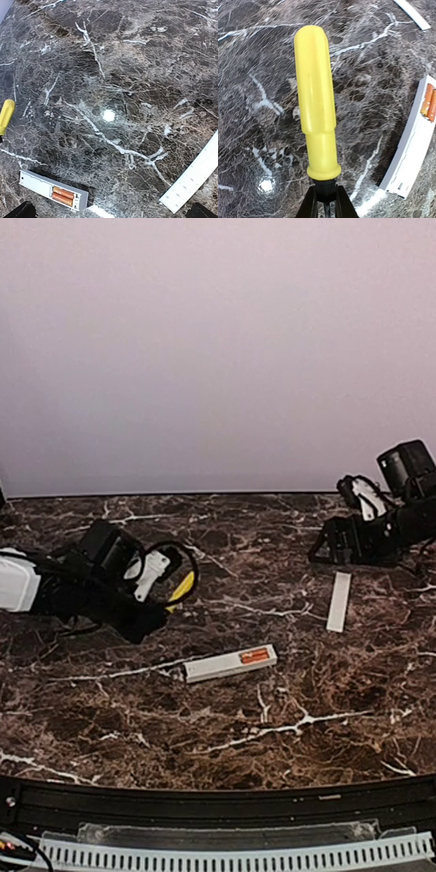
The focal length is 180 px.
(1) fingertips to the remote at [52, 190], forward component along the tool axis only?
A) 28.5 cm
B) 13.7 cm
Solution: B) 13.7 cm
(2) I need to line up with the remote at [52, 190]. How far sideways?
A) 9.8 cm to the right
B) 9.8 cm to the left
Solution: B) 9.8 cm to the left
